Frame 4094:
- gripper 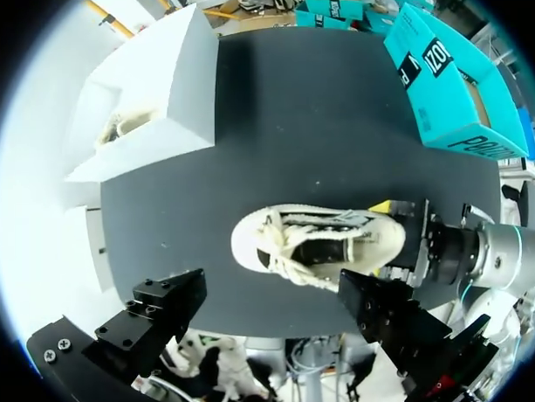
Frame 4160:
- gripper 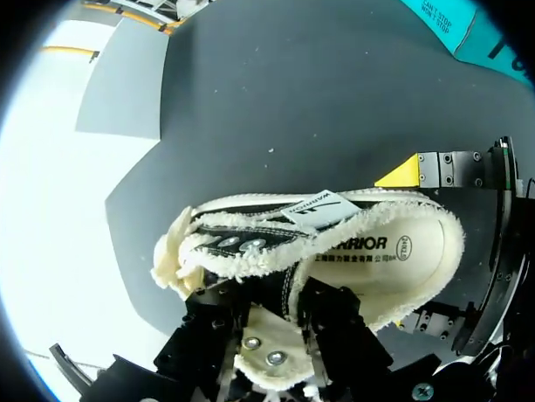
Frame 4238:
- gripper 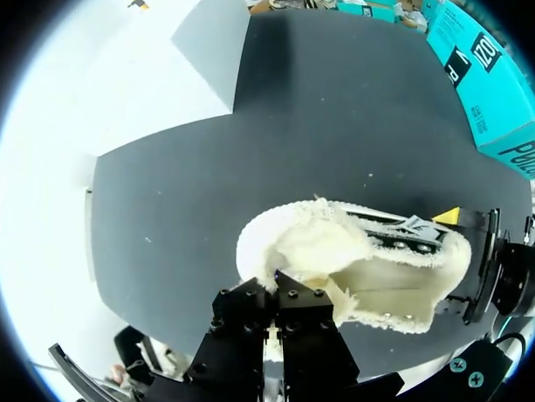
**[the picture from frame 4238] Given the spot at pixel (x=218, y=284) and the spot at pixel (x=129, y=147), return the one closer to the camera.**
spot at pixel (x=218, y=284)

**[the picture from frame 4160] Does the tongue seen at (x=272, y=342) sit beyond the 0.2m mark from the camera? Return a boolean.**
False

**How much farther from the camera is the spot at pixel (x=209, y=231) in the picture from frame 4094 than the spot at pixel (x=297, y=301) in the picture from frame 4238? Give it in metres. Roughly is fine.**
0.23

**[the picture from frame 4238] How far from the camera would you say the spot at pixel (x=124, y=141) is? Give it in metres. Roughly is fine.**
0.25

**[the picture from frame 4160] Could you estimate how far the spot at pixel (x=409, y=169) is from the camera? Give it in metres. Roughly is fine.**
0.08

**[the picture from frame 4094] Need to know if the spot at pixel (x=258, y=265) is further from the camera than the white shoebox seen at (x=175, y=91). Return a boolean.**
True

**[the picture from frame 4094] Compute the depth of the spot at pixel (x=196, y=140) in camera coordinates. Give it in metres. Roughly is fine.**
0.26

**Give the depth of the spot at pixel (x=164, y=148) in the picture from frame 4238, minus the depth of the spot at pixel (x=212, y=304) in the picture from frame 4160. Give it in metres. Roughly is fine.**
0.17

